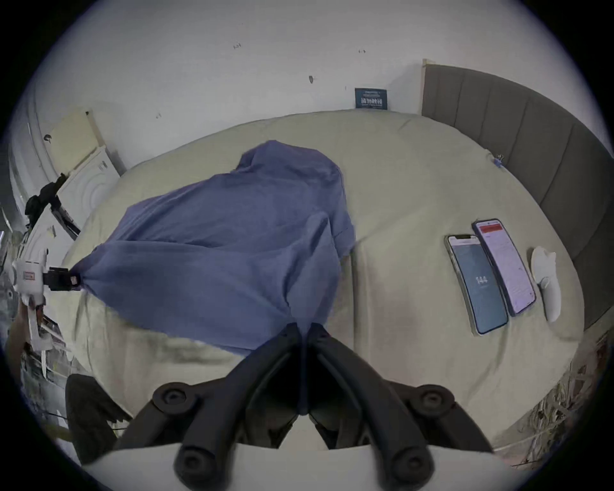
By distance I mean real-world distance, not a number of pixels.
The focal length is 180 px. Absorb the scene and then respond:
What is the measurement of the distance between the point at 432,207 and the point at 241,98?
3.399ft

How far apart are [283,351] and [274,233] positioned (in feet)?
0.55

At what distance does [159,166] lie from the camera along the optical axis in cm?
64.8

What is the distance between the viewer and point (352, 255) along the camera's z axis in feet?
0.70

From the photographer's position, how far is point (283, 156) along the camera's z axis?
306mm

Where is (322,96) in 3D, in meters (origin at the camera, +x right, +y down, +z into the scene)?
(0.080, -0.779, 0.735)

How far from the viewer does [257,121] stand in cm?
78.7

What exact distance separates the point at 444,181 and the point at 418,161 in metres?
0.08

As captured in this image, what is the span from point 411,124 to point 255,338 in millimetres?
764

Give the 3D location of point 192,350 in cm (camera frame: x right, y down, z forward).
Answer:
(-12.7, 11.7, 15.5)

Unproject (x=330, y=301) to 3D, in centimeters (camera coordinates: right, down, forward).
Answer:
(2.3, 5.6, 17.4)

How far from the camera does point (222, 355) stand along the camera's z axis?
15.3cm

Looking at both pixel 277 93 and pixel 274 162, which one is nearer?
pixel 274 162

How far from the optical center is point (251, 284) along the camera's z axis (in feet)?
0.61

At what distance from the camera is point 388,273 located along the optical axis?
19.3 centimetres

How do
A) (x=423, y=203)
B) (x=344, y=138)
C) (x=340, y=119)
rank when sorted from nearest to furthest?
(x=423, y=203), (x=344, y=138), (x=340, y=119)

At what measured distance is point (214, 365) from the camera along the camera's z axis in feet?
0.48

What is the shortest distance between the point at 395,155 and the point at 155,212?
0.53 metres

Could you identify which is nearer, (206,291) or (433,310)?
(433,310)

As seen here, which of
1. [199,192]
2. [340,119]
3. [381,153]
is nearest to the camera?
[199,192]

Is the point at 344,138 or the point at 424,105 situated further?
the point at 424,105

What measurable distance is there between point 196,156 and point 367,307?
74.4 cm

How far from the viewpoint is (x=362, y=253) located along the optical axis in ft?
0.70
